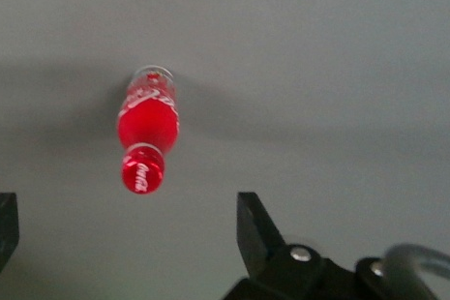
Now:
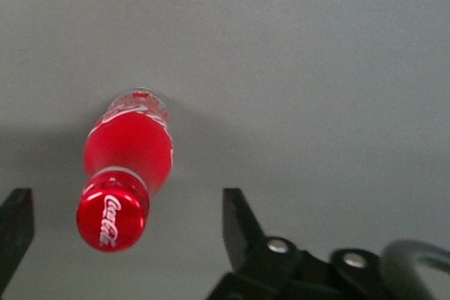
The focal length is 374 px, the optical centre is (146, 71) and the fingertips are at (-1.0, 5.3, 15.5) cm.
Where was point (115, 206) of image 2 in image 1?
[145, 169]
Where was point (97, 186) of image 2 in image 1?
[132, 157]
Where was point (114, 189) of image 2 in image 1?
[143, 159]
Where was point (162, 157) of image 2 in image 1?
[171, 129]
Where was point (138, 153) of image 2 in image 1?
[155, 131]
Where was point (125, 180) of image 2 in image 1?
[149, 152]
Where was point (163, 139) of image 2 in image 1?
[171, 117]
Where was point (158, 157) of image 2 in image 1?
[168, 130]
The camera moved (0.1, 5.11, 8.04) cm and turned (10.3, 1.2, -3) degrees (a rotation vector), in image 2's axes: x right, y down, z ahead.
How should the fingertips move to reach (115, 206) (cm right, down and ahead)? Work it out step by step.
In image 1: (145, 169)
Lens distortion: small
With the camera's turn undone = (145, 169) rotated by (-10.3, -1.2, 3) degrees = (129, 245)
Disparity in y = 245 − 206 = 39 px
Pixels from centre = 245 − 71 = 174 px
Depth = (focal length × move down − pixels from centre × move ahead) / disparity = (374 × 5.11 − 174 × 8.04) / 39 = (1911.14 − 1398.96) / 39 = 512.18 / 39 = 13.1 cm
Right of the camera = (x − centre x) × depth / focal length = (115 − 146) × 13.1 / 374 = -1.1 cm
Down from the camera = (y − centre y) × depth / focal length = (206 − 71) × 13.1 / 374 = 4.7 cm
Offset = (right, down, depth) − fingertips = (-1.1, 4.7, 13.1) − (-1.0, 5.3, 15.5) = (-0.1, -0.6, -2.4) cm
Between the fingers? yes
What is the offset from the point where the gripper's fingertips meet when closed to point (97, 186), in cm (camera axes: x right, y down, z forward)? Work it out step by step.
In image 1: (132, 157)
Lens distortion: small
With the camera's turn undone = (132, 157) rotated by (-10.3, -1.2, 3) degrees = (116, 231)
Disparity in y = 231 − 186 = 45 px
Pixels from centre = 231 − 71 = 160 px
Depth = (focal length × move down − pixels from centre × move ahead) / disparity = (374 × 5.11 − 160 × 8.04) / 45 = (1911.14 − 1286.4) / 45 = 624.74 / 45 = 13.9 cm
Right of the camera = (x − centre x) × depth / focal length = (97 − 146) × 13.9 / 374 = -1.8 cm
Down from the camera = (y − centre y) × depth / focal length = (186 − 71) × 13.9 / 374 = 4.3 cm
Offset = (right, down, depth) − fingertips = (-1.8, 4.3, 13.9) − (-1.0, 5.3, 15.5) = (-0.8, -1.0, -1.6) cm
Between the fingers? maybe
